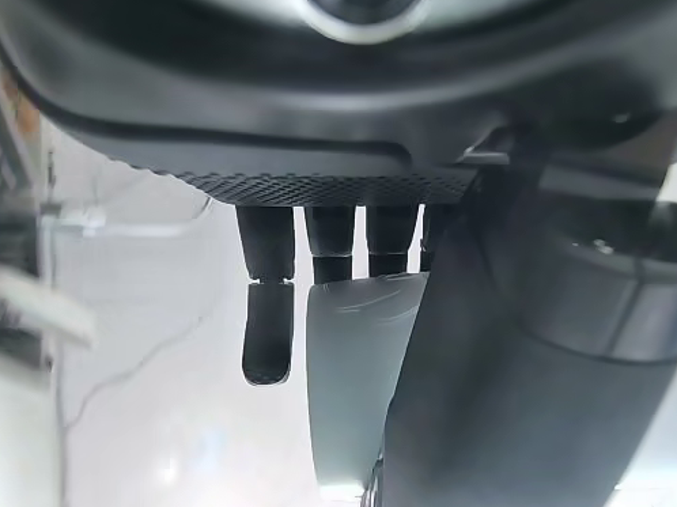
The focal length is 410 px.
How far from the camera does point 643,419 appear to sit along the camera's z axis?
0.059 metres

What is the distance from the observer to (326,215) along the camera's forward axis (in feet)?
0.509

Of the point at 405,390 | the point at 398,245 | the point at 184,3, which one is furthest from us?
the point at 398,245

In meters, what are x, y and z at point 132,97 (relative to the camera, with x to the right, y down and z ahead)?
(-0.026, -0.019, 0.054)

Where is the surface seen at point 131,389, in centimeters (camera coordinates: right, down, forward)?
(-38.8, 25.7, 78.5)

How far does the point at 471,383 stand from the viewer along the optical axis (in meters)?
0.065

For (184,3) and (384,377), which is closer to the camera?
(184,3)

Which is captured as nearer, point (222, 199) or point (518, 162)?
point (518, 162)

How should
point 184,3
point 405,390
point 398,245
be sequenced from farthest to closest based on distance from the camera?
point 398,245, point 405,390, point 184,3

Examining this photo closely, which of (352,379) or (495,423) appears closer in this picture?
(495,423)

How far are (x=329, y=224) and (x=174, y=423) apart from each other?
79.2cm

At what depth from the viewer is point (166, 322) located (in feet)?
2.779

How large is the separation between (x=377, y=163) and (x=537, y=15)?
2.6 centimetres

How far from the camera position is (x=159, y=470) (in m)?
0.766

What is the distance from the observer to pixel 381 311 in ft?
0.387

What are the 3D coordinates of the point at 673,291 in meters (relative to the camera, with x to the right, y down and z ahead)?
(0.042, 0.005, 0.049)

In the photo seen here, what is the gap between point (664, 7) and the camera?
0.041 metres

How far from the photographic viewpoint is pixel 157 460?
770mm

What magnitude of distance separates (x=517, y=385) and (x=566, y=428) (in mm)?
11

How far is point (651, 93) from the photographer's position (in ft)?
0.159

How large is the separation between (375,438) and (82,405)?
0.813 meters

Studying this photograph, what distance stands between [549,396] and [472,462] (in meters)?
0.019

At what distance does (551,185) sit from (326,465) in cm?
9.0
